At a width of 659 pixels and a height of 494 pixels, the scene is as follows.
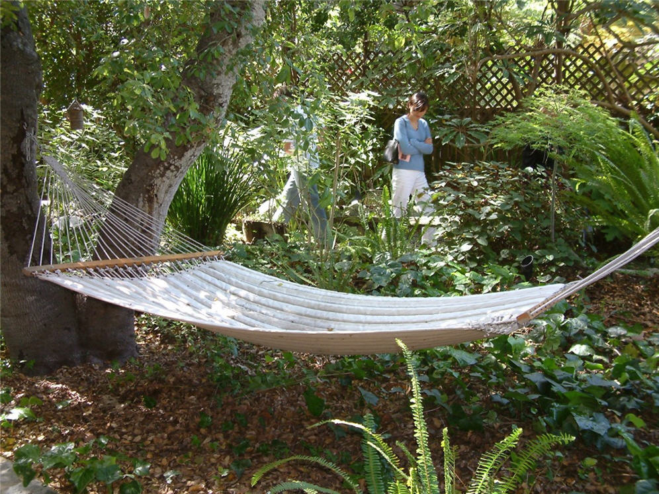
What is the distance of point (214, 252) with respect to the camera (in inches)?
101

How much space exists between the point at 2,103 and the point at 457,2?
12.3ft

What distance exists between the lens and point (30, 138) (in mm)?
2266

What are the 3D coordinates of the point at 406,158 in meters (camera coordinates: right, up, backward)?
(0.50, 0.57, -4.07)

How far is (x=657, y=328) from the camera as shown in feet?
8.75

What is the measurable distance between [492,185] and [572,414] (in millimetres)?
1742

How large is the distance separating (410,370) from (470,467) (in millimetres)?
602

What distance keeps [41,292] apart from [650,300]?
8.73ft

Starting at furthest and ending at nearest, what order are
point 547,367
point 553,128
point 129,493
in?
point 553,128 → point 547,367 → point 129,493

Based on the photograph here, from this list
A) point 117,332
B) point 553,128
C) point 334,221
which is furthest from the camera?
point 334,221

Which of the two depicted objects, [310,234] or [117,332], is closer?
[117,332]

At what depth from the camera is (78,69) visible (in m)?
4.62

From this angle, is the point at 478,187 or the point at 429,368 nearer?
the point at 429,368

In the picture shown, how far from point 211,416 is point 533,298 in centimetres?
111

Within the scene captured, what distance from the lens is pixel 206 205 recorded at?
390cm

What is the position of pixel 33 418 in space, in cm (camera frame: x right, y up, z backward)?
(-92, -53, -194)

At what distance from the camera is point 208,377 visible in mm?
2363

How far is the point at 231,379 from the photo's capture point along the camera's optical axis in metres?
2.31

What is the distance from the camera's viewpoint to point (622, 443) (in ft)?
5.73

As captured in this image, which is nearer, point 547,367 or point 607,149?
point 547,367

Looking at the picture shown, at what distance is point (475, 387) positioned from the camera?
7.11ft

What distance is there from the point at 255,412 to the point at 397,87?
416 centimetres

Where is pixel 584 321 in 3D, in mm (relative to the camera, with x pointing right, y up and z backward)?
(992, -290, -2434)
